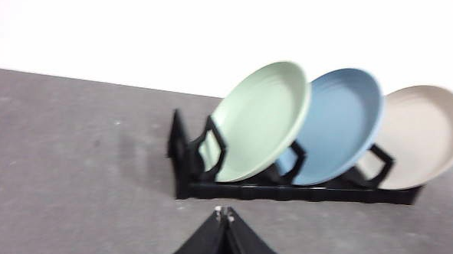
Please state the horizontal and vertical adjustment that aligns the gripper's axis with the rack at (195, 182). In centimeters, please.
In the end effector's frame, pointing the fingers straight at the rack at (195, 182) calls for a shift of 3.9 centimeters to the left and 13.8 centimeters down.
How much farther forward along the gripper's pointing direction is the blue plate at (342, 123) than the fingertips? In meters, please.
Around 0.389 meters forward.
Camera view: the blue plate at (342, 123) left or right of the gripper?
Should be right.
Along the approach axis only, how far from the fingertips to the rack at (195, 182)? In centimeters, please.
31.4 centimeters more.
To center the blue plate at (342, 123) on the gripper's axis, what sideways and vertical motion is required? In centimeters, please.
Shift 17.7 centimeters to the right and 7.6 centimeters down.
